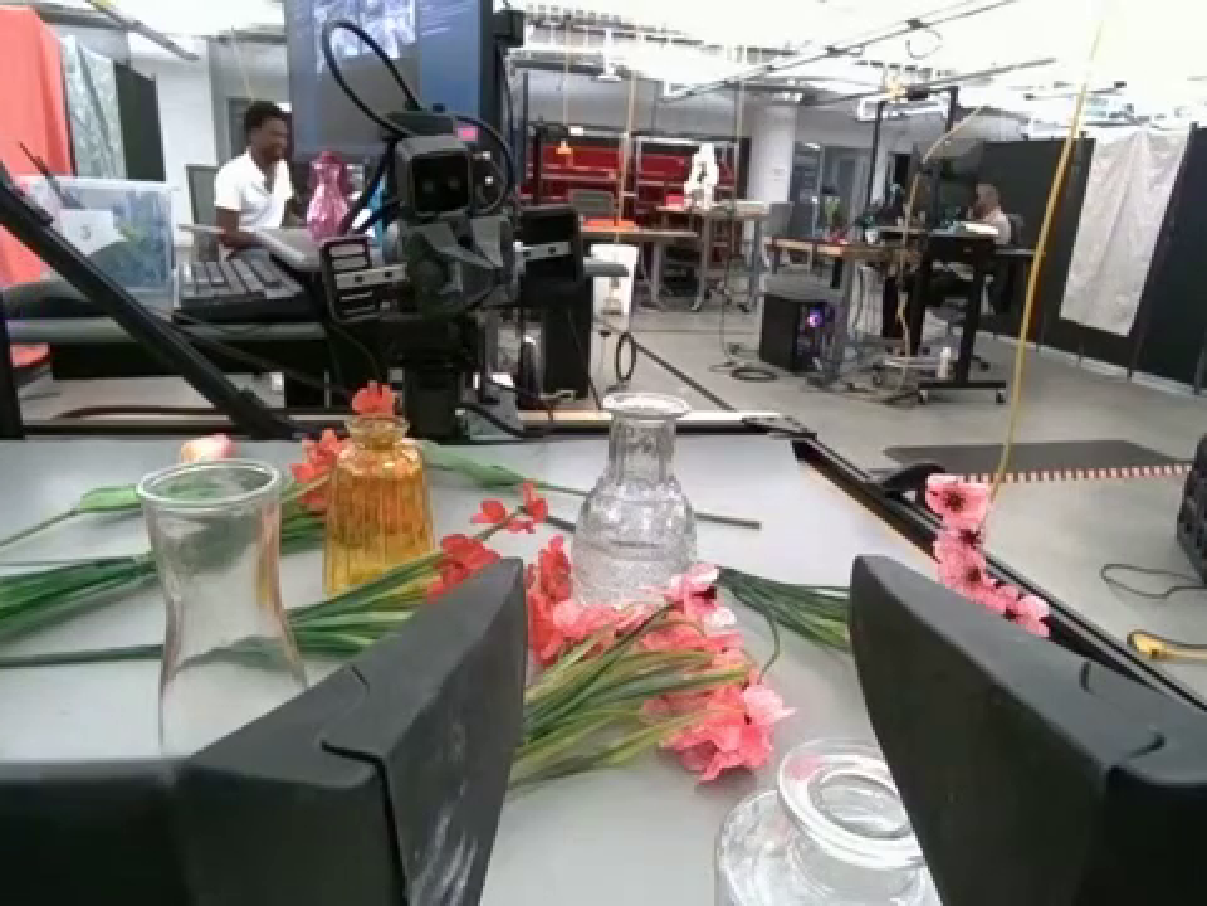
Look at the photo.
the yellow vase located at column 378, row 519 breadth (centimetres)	5.5
